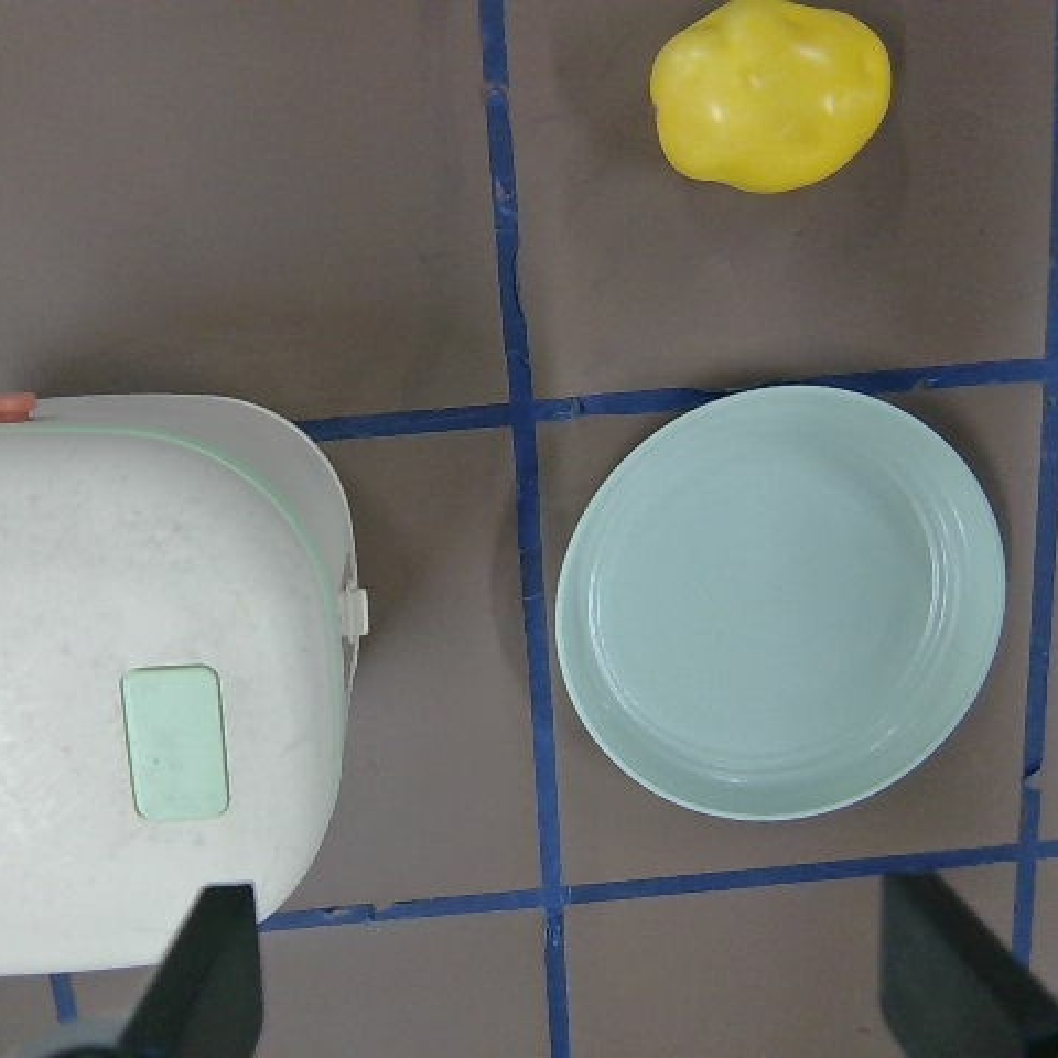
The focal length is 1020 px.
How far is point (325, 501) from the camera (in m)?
0.378
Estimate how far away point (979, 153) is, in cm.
43.3
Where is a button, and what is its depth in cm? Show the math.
Location: (177, 743)
Edges: (129, 748), (223, 738)
Span in the image = sqrt((223 - 129)^2 + (748 - 738)^2) = 95 px
Real span ≈ 2.6 cm
Distance = focal length * real span / span in the image = 1020 * 2.6 / 95 = 27.9 cm
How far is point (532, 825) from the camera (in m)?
0.496
